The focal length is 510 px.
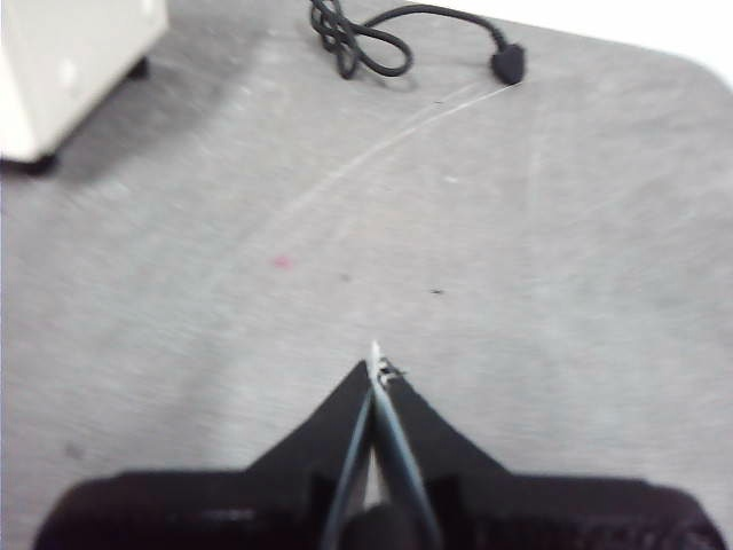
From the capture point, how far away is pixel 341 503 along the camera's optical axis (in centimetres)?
8.0

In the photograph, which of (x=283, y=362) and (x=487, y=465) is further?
(x=283, y=362)

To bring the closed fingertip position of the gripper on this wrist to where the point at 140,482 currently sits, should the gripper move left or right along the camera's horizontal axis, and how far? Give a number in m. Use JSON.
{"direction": "left", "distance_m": 0.025}

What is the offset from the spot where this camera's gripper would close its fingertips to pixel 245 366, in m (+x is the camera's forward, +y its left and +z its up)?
(0.101, 0.059, -0.016)

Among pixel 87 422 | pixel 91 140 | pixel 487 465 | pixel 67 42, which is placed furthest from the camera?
pixel 91 140

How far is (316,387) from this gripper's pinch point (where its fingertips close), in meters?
0.106

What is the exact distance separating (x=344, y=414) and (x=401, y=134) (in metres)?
0.343

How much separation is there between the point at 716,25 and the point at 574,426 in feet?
2.137

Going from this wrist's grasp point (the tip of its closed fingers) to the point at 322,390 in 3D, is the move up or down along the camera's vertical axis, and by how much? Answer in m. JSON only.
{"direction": "down", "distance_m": 0.027}

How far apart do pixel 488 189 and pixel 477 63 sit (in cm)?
23.5

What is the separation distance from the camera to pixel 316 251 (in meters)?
0.297

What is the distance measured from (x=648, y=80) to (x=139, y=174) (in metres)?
0.553

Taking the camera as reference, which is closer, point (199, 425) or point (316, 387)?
point (199, 425)

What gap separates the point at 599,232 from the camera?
356 millimetres

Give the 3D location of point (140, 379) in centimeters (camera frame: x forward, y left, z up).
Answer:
(22.1, 10.0, -4.5)

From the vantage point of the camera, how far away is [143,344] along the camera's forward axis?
0.234m

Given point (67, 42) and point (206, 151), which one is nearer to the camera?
point (67, 42)

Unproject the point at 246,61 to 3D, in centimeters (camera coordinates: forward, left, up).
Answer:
(45.9, 11.4, 18.8)

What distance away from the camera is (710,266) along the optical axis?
1.147ft

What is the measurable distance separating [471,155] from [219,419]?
0.282m

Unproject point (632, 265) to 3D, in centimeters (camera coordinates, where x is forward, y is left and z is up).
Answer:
(33.6, -16.7, 0.5)

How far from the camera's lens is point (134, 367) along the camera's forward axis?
225 mm

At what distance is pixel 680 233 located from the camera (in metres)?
0.372

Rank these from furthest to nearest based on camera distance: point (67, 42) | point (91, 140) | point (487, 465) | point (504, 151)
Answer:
point (504, 151)
point (91, 140)
point (67, 42)
point (487, 465)

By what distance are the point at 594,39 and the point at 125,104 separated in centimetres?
57.9

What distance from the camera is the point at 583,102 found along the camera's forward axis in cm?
51.5

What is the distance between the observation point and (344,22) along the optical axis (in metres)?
0.464
